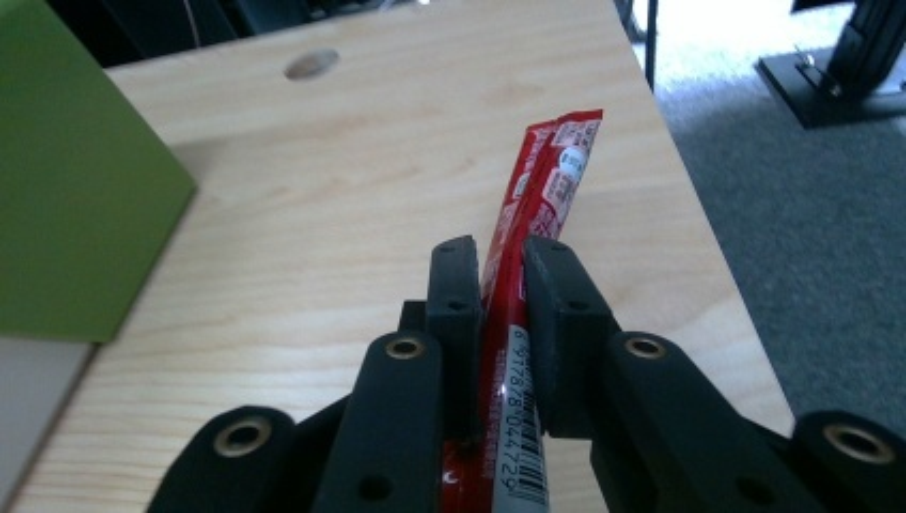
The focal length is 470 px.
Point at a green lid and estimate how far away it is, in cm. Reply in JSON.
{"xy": [73, 201], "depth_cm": 22.2}
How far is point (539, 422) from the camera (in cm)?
8.3
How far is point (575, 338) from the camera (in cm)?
7.4
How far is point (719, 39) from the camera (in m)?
1.330
